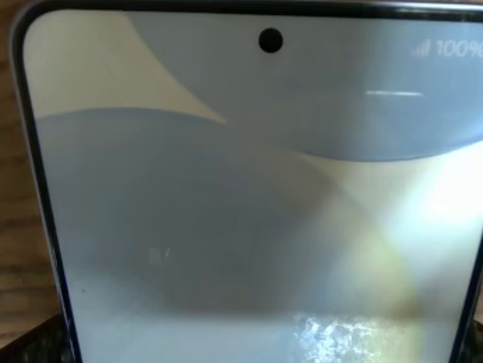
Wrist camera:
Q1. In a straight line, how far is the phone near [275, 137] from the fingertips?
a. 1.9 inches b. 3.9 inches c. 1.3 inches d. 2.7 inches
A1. a.

